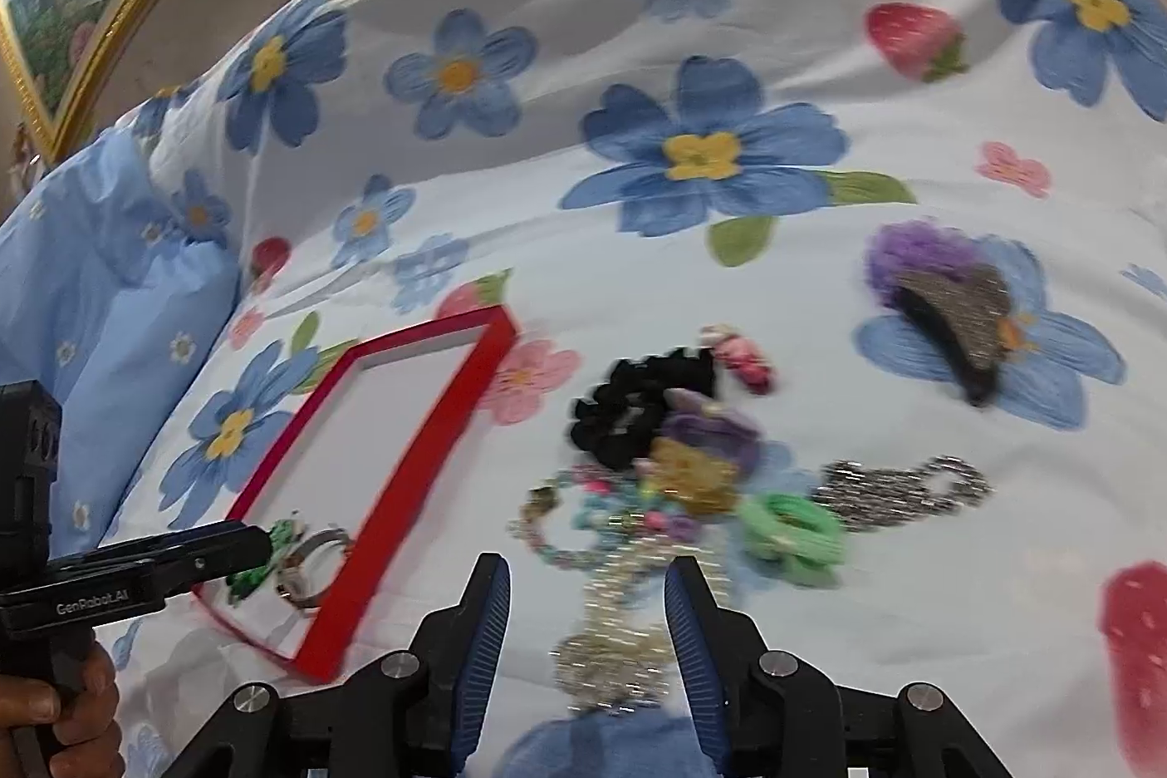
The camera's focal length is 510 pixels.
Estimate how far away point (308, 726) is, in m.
0.065
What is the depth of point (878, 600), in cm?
16.7
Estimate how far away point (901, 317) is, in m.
0.254
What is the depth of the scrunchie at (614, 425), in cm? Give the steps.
Physical size ~ 7.7 cm
Edge pixels: (585, 451), (692, 354)
Apparent size = sqrt((692 - 585)**2 + (451 - 354)**2) = 144 px
Distance from the camera = focal length * physical size / apparent size = 510 * 7.7 / 144 = 27.3 cm
